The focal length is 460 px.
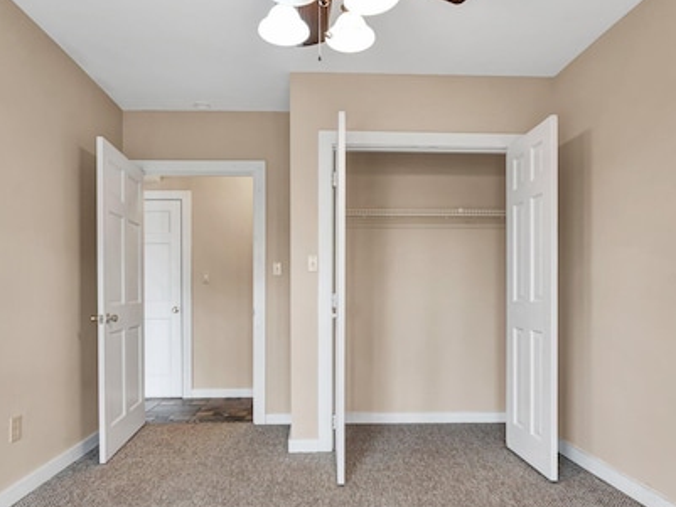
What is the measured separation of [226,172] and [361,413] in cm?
219

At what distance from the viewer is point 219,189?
4.70 m

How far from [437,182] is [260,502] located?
263cm

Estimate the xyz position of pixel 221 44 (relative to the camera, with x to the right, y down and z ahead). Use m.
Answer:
(-0.67, -1.19, 2.79)

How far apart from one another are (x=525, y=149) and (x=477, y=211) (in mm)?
727

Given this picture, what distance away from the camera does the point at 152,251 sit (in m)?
4.67

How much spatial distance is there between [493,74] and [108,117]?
8.97ft

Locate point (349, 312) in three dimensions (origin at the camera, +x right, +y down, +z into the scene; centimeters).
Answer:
(9, 48, 363)

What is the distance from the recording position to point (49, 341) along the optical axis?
2.55 meters

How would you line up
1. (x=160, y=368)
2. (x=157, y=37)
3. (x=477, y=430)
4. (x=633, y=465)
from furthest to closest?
(x=160, y=368), (x=477, y=430), (x=157, y=37), (x=633, y=465)

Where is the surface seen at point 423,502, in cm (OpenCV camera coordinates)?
(43, 124, 221)

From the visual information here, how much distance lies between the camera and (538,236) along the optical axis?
2.75 m

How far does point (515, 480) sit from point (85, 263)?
294 cm

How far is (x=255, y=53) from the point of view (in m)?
2.88

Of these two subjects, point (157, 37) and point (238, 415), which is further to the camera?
point (238, 415)

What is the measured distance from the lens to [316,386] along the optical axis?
2969mm

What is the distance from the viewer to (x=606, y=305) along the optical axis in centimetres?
256

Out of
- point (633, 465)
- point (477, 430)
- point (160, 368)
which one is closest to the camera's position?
point (633, 465)

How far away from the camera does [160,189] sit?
15.4 ft

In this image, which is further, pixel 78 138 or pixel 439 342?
pixel 439 342

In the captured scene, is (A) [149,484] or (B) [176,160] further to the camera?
(B) [176,160]

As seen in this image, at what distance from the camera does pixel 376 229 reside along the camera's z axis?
3684 mm

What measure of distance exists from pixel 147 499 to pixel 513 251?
8.46 feet
